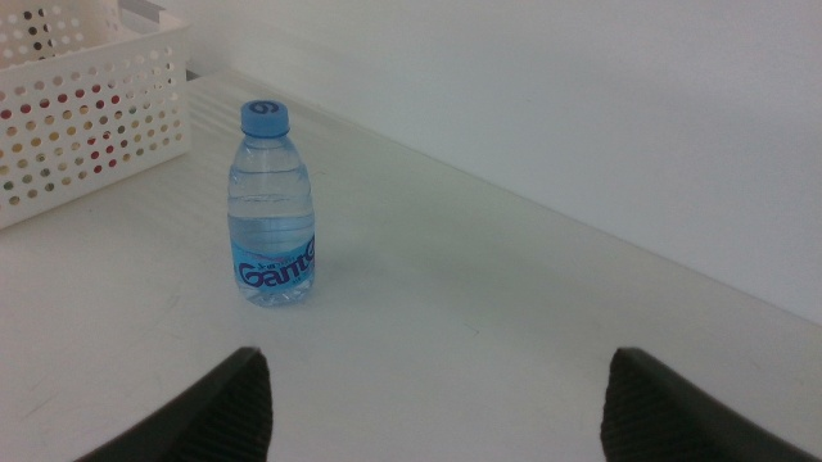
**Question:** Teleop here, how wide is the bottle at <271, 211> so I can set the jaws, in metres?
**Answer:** 0.060 m

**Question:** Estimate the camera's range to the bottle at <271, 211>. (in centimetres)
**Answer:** 41.5 cm

